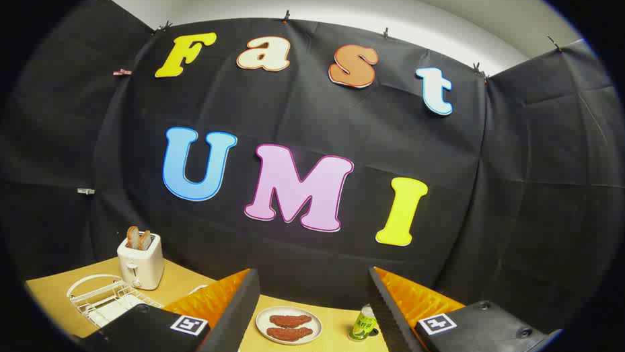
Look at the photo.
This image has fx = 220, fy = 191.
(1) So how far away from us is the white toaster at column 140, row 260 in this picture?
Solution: 18.0 inches
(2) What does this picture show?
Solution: A robot gripper's two jaws reach toward a table with a toaster, a wire rack and a plate of food, in front of a black backdrop with colorful letters.
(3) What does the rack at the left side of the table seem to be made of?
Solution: White-coated metal wire
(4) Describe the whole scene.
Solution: A light wooden-looking table stands before a black sheet hung up with clips, on which big colorful letters spell "Fast UMI". On the table are a white toaster with bread in it, a white wire rack, a plate with two reddish-brown pieces of food, and a small green can-like object. Two gripper jaws with orange inner surfaces and square black-and-white markers stick into view from the bottom.
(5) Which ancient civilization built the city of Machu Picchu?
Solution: The Inca
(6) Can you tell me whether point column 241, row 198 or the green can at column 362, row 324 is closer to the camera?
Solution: the green can at column 362, row 324
